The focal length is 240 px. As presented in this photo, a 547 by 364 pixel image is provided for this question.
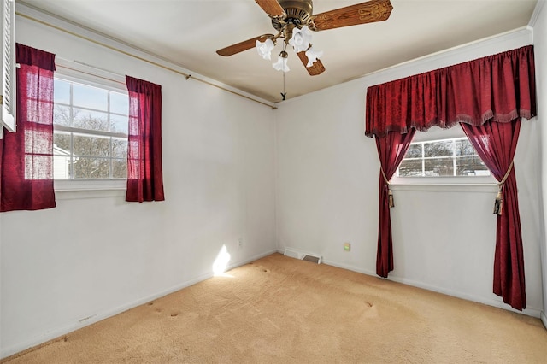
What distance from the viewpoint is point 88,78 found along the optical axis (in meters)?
2.18

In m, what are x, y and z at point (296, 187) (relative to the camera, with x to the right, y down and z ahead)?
(0.37, 0.09, 3.89)

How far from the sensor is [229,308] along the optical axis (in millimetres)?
2346

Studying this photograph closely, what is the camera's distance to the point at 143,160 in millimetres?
2449

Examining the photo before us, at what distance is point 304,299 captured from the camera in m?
2.53

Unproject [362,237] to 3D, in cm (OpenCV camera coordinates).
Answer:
(119, 74, 318)

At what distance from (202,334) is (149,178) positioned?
1.58 m

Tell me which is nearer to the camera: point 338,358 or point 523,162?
point 338,358

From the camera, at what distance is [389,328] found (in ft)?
6.60

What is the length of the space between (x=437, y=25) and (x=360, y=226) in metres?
2.29

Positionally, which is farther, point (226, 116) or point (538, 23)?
point (226, 116)

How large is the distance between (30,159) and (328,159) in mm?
3159

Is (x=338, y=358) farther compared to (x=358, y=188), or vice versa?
(x=358, y=188)

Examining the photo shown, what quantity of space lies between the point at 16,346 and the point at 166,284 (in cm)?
115

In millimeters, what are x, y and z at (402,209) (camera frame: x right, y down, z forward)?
(1540, 333, 2850)

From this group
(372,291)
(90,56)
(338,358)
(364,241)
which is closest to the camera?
(338,358)

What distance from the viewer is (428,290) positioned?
2.67 metres

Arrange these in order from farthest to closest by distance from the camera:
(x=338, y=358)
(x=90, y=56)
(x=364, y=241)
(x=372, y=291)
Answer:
1. (x=364, y=241)
2. (x=372, y=291)
3. (x=90, y=56)
4. (x=338, y=358)

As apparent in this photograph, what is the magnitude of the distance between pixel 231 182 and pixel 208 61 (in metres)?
1.56

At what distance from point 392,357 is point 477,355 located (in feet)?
2.01

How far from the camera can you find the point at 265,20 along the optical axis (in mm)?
2006

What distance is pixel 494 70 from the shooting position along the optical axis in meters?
2.26

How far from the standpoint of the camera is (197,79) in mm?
2990
